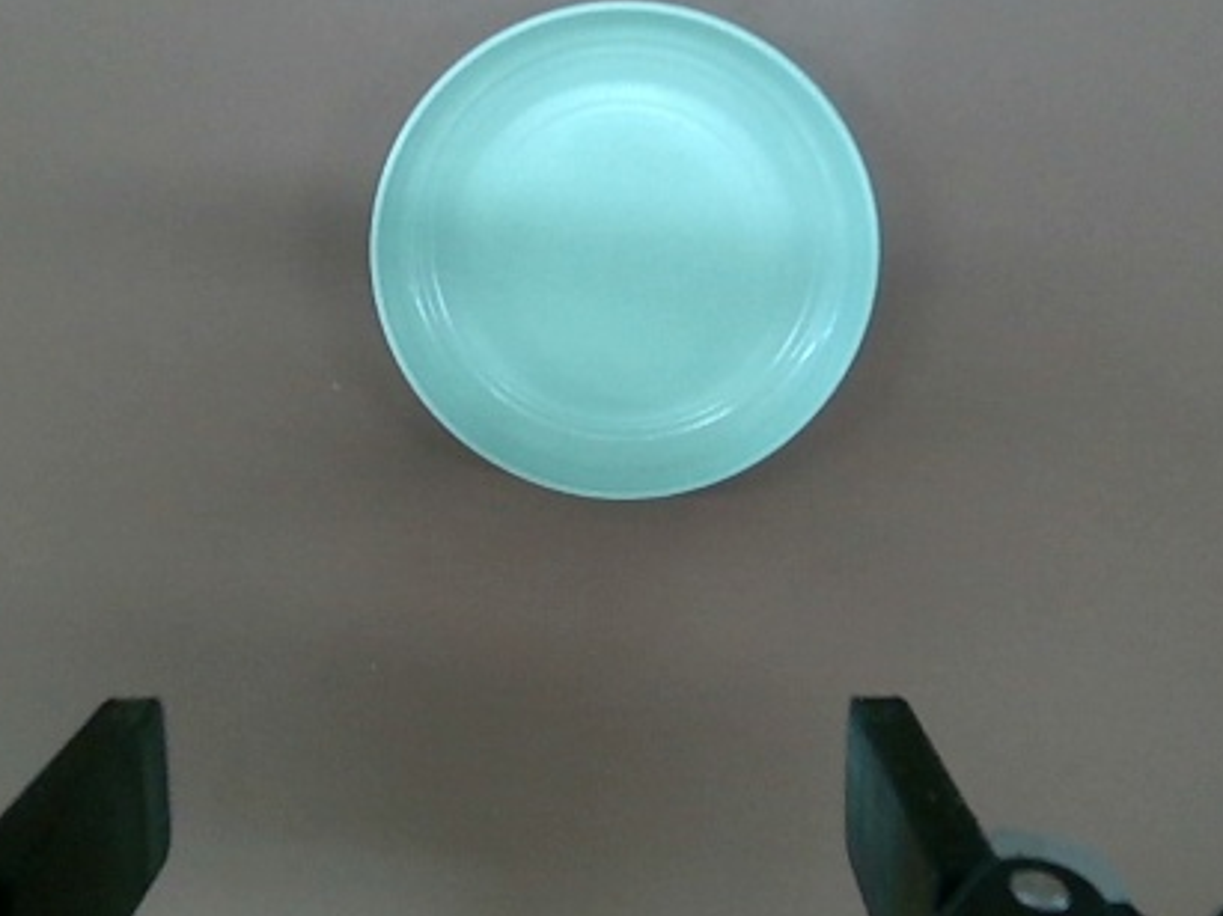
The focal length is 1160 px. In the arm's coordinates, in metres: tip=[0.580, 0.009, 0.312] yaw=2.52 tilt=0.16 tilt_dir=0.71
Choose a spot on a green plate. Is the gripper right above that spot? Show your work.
Green plate: at (623, 236)
Spot straight below the gripper: (586, 253)
Gap right in the picture ≈ 0.015 m
Gap up in the picture ≈ 0.006 m
Picture right, in the arm's axes = (cos(yaw), sin(yaw)) = (cos(2.52), sin(2.52)) = (-0.813, 0.582)
Picture up, in the arm's axes = (-sin(yaw), cos(yaw)) = (-0.582, -0.813)
Move = gap right × picture right + gap up × picture up = 0.015 × (-0.813, 0.582) + 0.006 × (-0.582, -0.813) = (-0.016, 0.004) m
Goal = tip + move = (0.580, 0.009) + (-0.016, 0.004) = (0.564, 0.013) m
Length of the move = √((-0.016)² + 0.004²) = 0.016 m
Lined up (within 0.02 m)? 0.016 < 0.02, so yes
